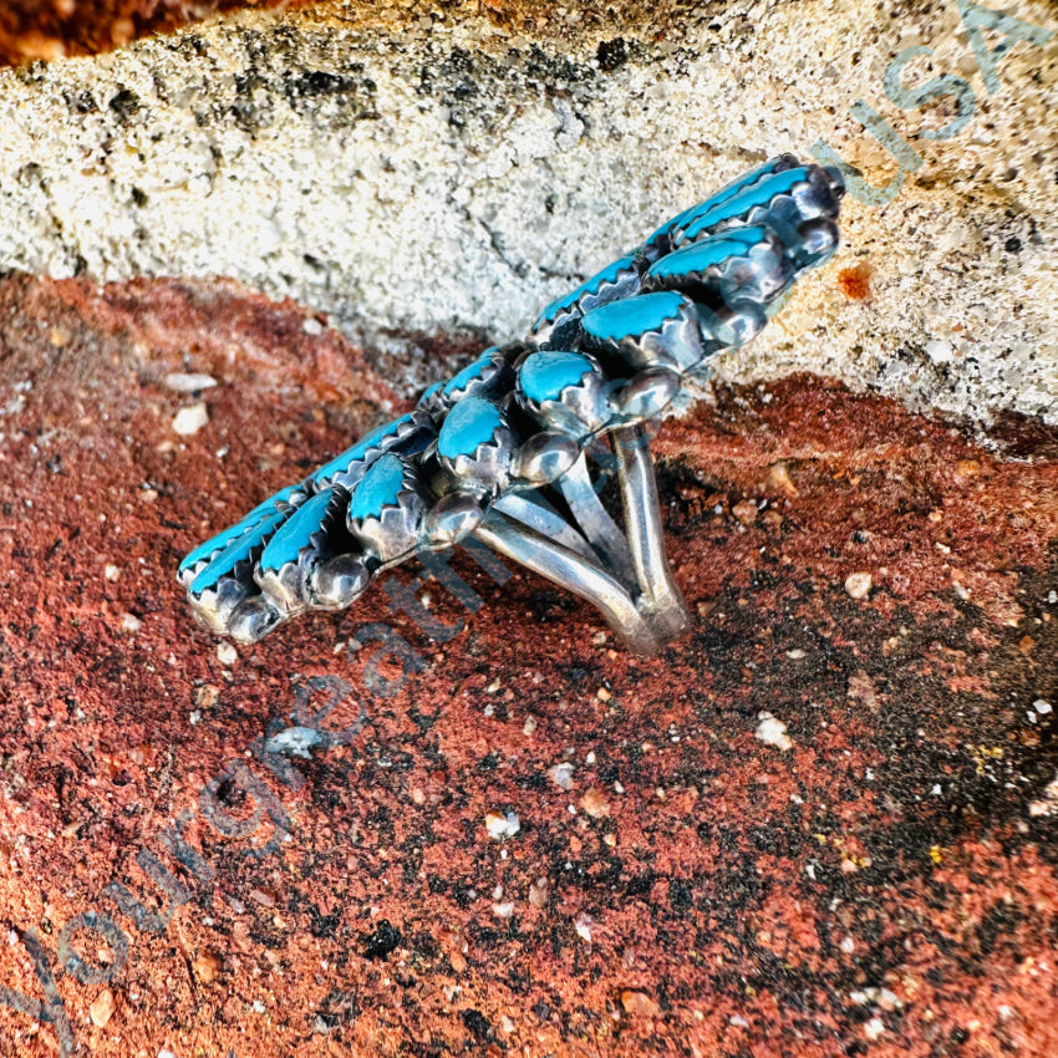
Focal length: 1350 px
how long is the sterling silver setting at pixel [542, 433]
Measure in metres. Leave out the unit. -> 0.049
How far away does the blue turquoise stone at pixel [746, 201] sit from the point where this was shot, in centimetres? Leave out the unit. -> 8.9
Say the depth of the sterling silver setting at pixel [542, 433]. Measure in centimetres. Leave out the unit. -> 8.7
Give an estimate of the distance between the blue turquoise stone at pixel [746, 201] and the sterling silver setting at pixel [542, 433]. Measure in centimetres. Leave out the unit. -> 2.1
